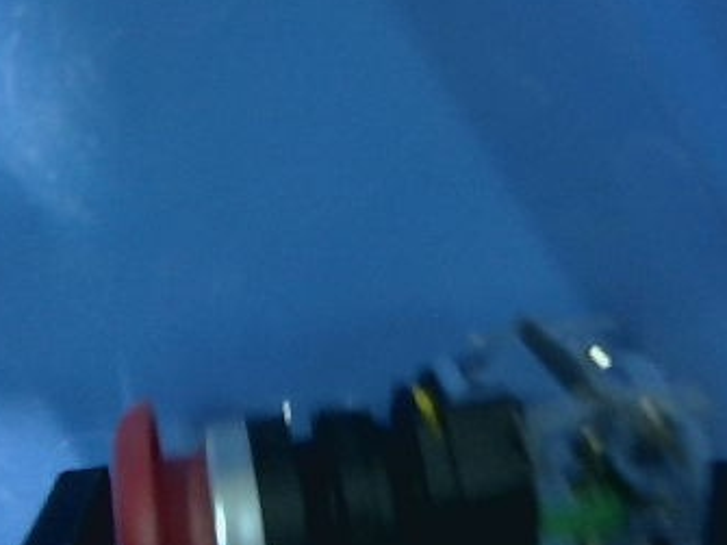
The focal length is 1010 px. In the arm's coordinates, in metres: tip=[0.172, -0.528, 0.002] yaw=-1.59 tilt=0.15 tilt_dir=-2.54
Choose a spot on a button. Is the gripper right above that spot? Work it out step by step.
Button: pixel (406, 539)
Where the gripper would land: (401, 490)
Error right in the image ≈ -0.004 m
Error up in the image ≈ 0.012 m (measured in the arm's xy plane; from this camera angle, the point appears below the landing spot)
Image right, in the arm's axes = (cos(yaw), sin(yaw)) = (cos(-1.59), sin(-1.59)) = (-0.019, -1.000)
Image up, in the arm's axes = (-sin(yaw), cos(yaw)) = (1.000, -0.019)
Move = error right * image right + error up * image up = -0.004 * (-0.019, -1.000) + 0.012 * (1.000, -0.019) = (0.012, 0.004) m
Target = tip + move = (0.172, -0.528) + (0.012, 0.004) = (0.184, -0.524) m
Distance to move = sqrt(0.012^2 + 0.004^2) = 0.013 m
Lined up (within 0.02 m)? 0.013 < 0.02, so yes
